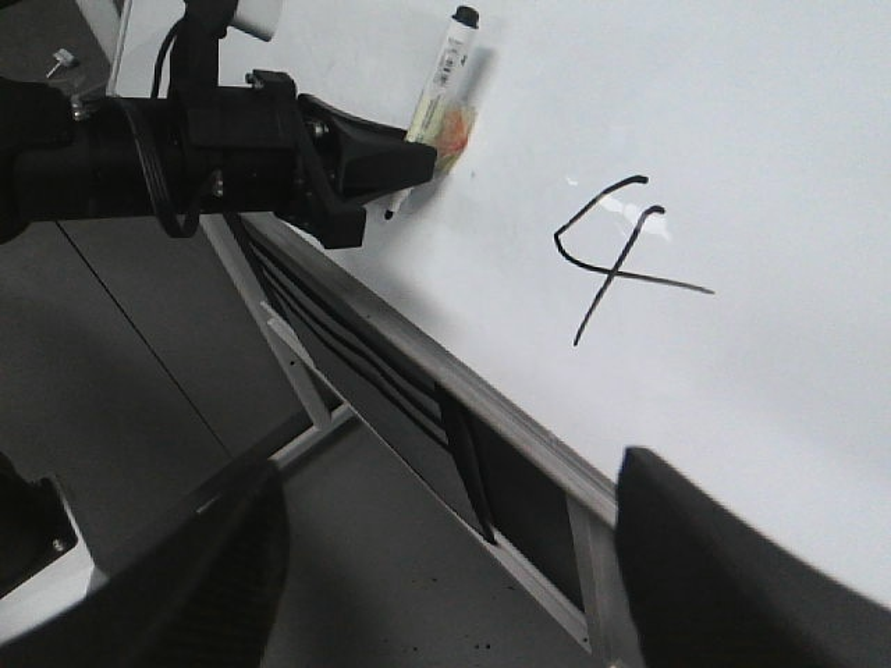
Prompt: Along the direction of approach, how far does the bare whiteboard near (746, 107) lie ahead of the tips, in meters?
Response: The bare whiteboard near (746, 107): 0.197m.

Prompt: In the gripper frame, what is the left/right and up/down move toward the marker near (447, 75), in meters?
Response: It's 0.002m to the right and 0.064m up.

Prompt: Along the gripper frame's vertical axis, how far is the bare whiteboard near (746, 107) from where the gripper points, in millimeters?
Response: It's 53mm up in the gripper's frame.

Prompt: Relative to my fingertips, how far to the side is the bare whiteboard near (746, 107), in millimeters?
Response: 125mm to the right, roughly.

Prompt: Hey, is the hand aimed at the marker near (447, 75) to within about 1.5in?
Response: No

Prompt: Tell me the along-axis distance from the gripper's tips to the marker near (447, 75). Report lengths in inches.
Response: The marker near (447, 75): 12.0in.

